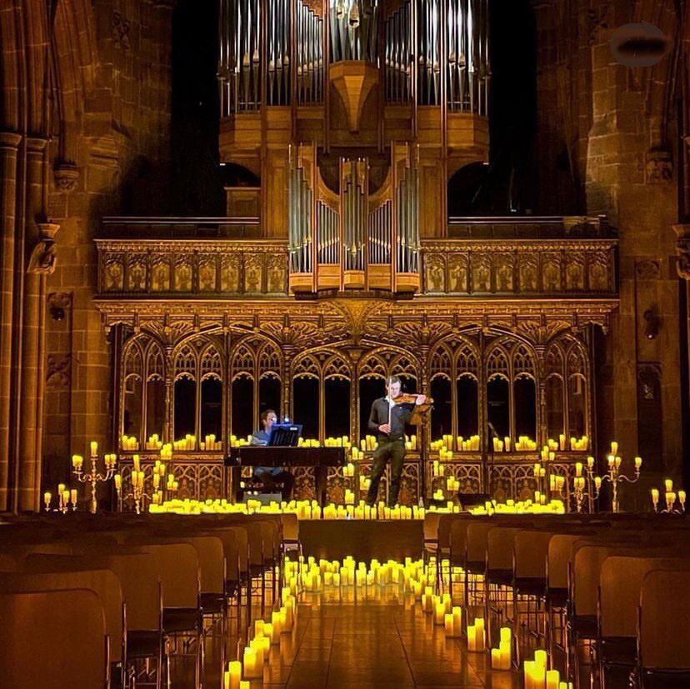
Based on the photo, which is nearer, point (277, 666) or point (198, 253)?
point (277, 666)

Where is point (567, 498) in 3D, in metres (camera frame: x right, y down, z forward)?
(3.88, 2.69, 20.88)

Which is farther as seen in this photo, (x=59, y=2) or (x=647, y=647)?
(x=59, y=2)

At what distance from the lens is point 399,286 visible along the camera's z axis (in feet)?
65.2

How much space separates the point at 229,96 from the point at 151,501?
759cm

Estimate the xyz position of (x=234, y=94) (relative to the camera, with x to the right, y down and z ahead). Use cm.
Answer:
(-204, -461, 2206)

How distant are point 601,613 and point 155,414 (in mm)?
16484

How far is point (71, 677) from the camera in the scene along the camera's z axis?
4.61 metres

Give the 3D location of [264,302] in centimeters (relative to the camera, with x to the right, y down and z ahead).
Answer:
(-140, -72, 2075)

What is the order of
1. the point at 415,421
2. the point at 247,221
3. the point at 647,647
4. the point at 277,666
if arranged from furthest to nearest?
1. the point at 247,221
2. the point at 415,421
3. the point at 277,666
4. the point at 647,647

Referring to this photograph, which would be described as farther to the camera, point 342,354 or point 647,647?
point 342,354

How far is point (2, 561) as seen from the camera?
6020mm

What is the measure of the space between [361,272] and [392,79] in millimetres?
4144

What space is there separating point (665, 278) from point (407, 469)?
5687 millimetres

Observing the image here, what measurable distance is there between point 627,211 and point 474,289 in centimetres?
324

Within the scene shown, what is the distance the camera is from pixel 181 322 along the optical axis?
69.7ft

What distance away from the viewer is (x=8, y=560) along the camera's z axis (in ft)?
19.9

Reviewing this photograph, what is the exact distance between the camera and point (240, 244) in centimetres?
2094

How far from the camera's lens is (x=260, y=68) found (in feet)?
71.8

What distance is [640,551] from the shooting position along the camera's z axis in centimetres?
632

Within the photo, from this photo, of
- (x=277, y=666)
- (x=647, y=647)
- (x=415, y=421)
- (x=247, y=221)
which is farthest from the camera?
(x=247, y=221)

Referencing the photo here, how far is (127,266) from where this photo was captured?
20.9 m

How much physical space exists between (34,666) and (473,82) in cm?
1886
